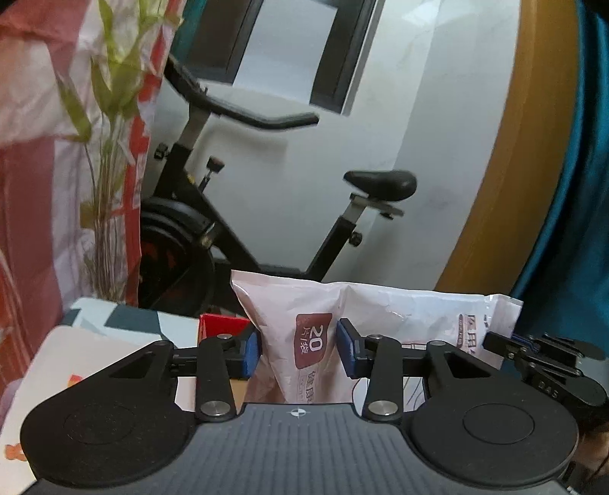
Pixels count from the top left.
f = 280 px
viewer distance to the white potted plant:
white potted plant not found
black exercise bike in frame:
true
green leafy plant visible:
true
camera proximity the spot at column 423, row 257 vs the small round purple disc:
no small round purple disc in this image
camera-to-red cardboard box distance:
34.2 centimetres
the ochre panel camera distance:
58.1 centimetres
camera depth of the spot at column 146, row 340:
41.6 centimetres
